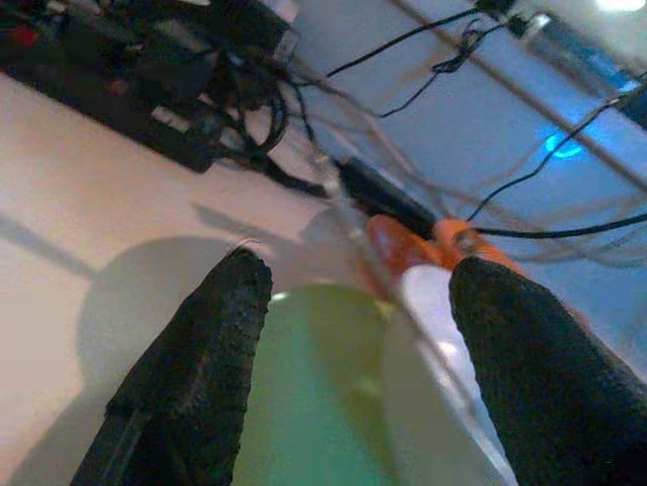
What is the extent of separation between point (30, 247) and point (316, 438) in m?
0.14

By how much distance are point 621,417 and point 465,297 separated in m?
0.04

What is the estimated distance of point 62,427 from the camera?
121mm

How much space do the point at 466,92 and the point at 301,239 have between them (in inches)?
11.49

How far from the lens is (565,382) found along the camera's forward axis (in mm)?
62

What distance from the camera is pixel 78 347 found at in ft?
0.47

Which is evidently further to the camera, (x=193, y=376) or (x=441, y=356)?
(x=441, y=356)

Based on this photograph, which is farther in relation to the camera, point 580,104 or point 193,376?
point 580,104

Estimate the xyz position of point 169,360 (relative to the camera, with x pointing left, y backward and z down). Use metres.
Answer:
(0.025, -0.064, 0.018)

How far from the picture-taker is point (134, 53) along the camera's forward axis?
267mm

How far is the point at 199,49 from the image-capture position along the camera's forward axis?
0.26 metres

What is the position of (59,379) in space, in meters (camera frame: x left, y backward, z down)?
(0.086, -0.131, 0.043)

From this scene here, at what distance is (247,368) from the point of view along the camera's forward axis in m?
0.08

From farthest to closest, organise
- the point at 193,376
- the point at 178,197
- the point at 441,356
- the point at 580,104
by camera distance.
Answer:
the point at 580,104, the point at 178,197, the point at 441,356, the point at 193,376

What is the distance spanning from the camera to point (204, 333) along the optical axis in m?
0.07

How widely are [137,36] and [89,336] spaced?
0.729 feet

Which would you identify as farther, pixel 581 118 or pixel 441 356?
pixel 581 118

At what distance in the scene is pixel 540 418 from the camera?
0.213 feet

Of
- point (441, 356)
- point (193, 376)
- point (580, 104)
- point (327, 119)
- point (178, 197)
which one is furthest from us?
point (327, 119)

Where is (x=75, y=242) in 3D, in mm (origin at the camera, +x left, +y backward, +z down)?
(109, -176, -2)

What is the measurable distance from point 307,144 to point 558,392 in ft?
1.50

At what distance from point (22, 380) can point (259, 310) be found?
0.09 meters

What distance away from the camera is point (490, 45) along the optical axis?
0.43 m
